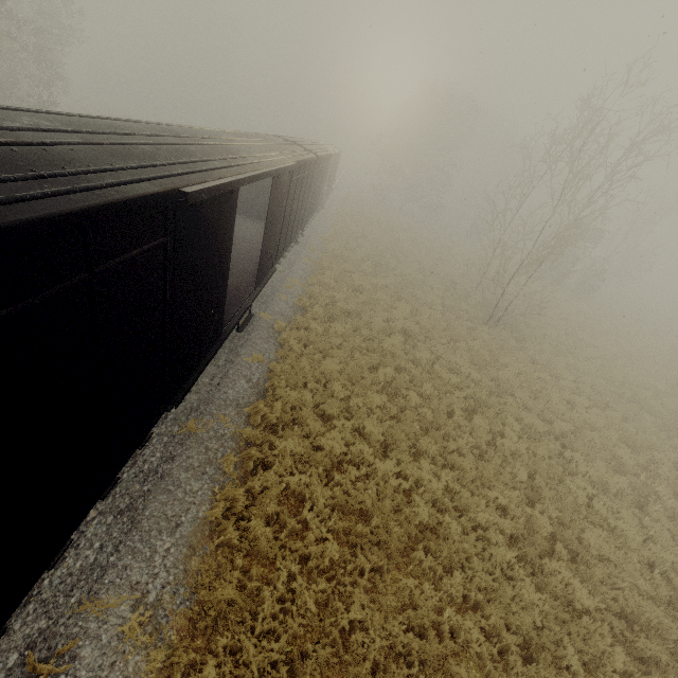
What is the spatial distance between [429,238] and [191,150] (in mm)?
30592

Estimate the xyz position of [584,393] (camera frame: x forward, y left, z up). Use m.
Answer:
(14.48, -10.47, -2.33)

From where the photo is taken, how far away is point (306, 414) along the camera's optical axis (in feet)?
27.9

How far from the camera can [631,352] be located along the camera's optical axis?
802 inches

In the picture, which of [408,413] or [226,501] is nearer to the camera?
[226,501]

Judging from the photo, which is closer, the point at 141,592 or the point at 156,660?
the point at 156,660

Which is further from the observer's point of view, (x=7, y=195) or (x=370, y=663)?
(x=370, y=663)

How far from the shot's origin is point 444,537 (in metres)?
7.14

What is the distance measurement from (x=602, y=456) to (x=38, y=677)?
44.3 feet

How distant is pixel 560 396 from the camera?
13.5m

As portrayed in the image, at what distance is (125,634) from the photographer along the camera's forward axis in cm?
409

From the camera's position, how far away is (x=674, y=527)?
28.5 ft

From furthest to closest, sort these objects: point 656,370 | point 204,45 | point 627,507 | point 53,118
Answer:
point 204,45 > point 656,370 > point 627,507 > point 53,118

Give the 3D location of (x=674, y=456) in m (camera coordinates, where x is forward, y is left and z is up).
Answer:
(11.59, -11.47, -4.00)

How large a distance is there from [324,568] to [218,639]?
192 cm

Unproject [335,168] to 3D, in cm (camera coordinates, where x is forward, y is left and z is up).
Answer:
(2953, 32, 1481)

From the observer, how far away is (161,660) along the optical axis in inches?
171

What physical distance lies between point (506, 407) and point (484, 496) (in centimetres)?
407

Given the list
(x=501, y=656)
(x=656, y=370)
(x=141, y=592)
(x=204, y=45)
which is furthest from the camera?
(x=204, y=45)

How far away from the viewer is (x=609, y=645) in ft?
20.4

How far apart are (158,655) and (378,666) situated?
314cm
